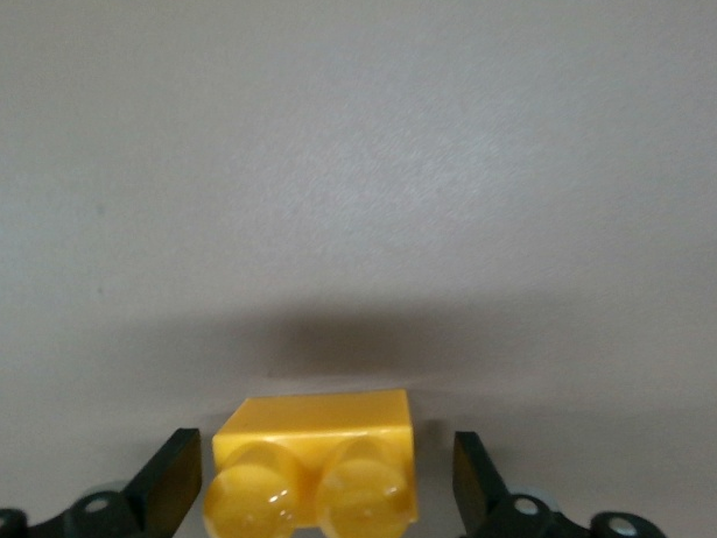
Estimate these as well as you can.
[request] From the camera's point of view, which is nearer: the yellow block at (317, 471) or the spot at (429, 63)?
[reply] The yellow block at (317, 471) sits closer.
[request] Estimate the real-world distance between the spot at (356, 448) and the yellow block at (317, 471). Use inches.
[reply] Close to 0.6 inches.
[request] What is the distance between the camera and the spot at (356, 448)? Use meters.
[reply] 0.128 meters from the camera.
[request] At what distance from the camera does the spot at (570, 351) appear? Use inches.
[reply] 6.2 inches or so.
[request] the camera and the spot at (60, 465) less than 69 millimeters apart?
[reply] No.
